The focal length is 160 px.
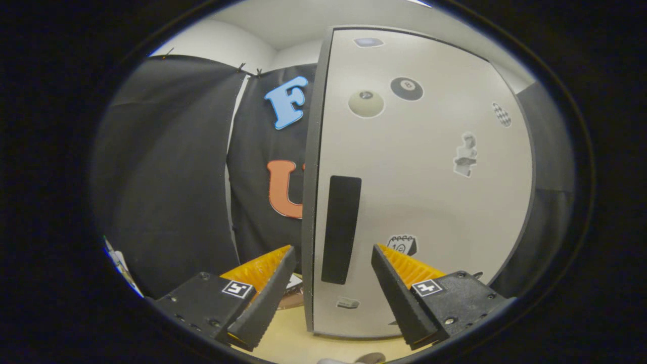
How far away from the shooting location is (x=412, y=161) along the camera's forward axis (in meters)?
0.185

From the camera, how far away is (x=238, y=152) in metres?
0.825

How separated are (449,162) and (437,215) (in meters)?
0.083

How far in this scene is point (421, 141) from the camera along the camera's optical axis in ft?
0.591

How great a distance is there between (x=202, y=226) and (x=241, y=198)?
306 mm

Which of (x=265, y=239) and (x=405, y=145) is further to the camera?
(x=265, y=239)

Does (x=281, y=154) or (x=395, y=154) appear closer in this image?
(x=395, y=154)

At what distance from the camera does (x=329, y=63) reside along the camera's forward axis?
20.1 centimetres

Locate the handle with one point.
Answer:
(341, 228)

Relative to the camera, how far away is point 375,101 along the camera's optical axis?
191 millimetres

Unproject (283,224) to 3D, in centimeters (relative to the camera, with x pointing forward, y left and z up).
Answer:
(77.8, 22.7, -23.7)

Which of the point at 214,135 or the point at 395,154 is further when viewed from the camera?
the point at 214,135

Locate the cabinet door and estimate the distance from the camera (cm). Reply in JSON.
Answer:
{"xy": [419, 192], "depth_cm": 18.5}

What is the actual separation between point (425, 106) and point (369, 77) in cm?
9.8

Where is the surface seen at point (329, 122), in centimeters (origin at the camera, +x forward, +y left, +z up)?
(20.8, -0.2, 9.6)

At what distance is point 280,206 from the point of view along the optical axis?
0.781 m

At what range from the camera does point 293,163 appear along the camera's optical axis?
0.778 metres

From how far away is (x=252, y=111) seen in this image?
0.829 m

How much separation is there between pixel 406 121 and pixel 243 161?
2.828 feet
